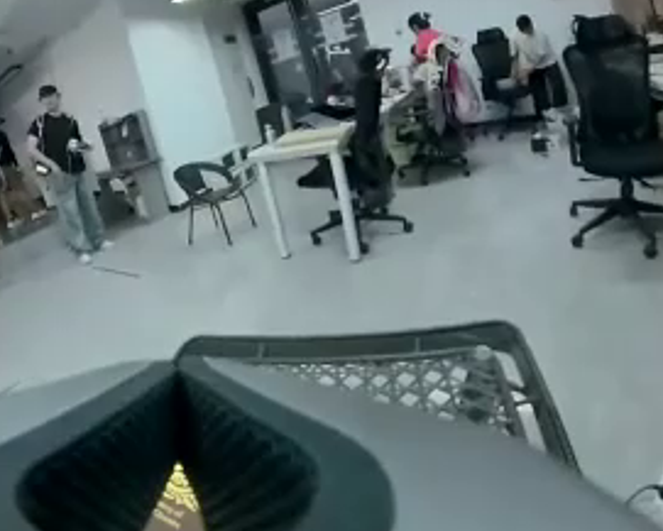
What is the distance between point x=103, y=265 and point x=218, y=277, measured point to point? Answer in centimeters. 130.4
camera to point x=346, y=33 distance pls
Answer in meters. 4.600
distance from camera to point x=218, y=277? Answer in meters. 2.426
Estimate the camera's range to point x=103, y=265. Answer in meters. 2.860
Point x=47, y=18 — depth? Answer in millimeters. 2716
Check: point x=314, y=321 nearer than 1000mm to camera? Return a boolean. False
